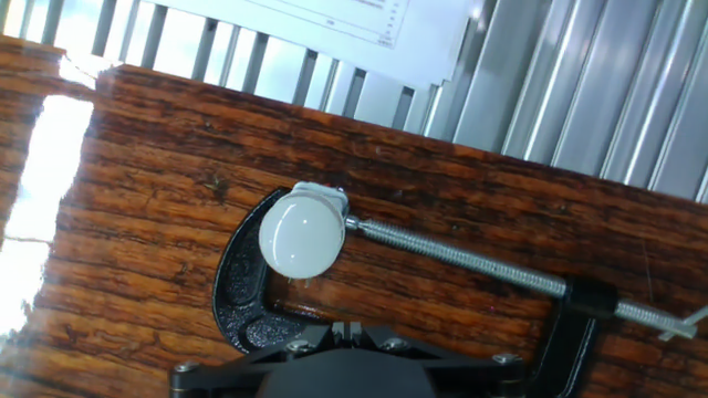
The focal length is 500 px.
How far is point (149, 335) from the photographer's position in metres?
0.406

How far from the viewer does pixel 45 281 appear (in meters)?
0.403

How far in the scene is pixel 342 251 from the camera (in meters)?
0.397

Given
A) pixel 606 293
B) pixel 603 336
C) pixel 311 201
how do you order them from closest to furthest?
pixel 311 201 < pixel 606 293 < pixel 603 336

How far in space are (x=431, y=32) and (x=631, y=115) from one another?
165mm

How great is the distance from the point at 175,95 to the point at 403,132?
7.00 inches

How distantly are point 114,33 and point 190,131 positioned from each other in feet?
0.304

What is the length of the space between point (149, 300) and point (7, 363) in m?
0.133

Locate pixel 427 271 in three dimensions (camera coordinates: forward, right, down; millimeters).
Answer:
(397, 56, 61)

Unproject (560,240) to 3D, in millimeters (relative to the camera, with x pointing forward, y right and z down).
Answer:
(392, 159, 36)

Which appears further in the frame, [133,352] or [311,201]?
[133,352]

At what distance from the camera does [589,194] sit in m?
0.388

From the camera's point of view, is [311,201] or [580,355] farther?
[580,355]

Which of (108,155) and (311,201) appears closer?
(311,201)

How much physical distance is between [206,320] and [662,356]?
1.199 feet

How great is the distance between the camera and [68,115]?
38.9 cm

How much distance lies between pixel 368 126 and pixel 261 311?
16.6 cm

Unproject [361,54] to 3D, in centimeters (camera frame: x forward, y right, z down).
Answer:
(38.0, 0.3, -10.6)

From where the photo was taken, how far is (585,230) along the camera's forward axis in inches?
15.39

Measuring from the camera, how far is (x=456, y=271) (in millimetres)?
396

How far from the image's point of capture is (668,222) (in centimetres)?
38.9

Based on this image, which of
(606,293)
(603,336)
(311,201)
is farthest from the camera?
(603,336)

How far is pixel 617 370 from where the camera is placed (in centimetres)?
40.1
